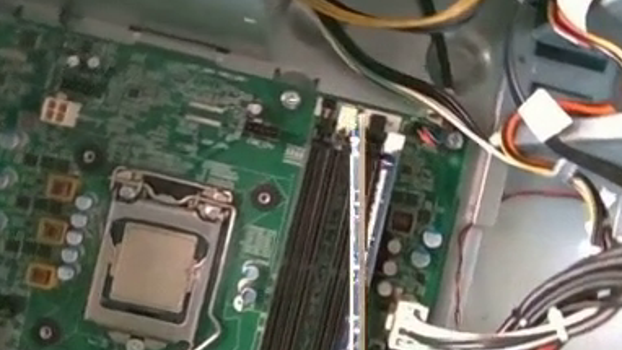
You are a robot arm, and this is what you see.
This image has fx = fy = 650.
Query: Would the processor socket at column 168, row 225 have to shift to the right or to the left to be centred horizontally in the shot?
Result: right
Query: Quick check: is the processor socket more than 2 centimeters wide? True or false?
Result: true
